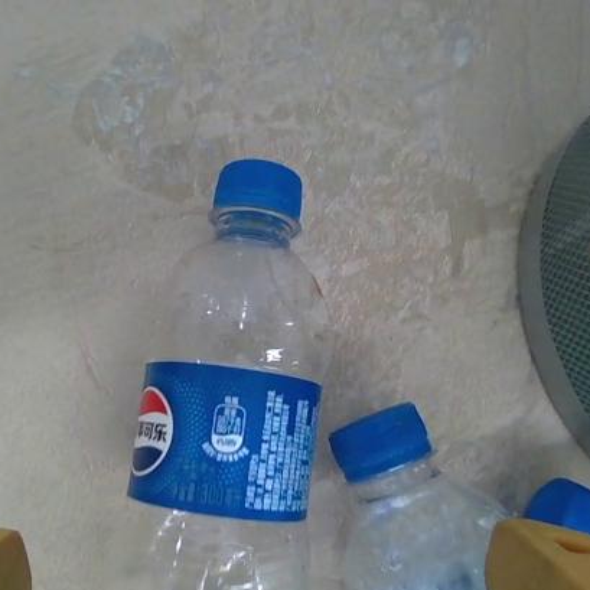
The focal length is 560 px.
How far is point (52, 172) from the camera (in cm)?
22.3
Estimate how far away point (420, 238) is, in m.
0.239
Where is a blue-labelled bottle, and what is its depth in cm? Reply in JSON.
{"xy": [217, 570], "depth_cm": 15.9}
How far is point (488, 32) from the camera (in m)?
0.263
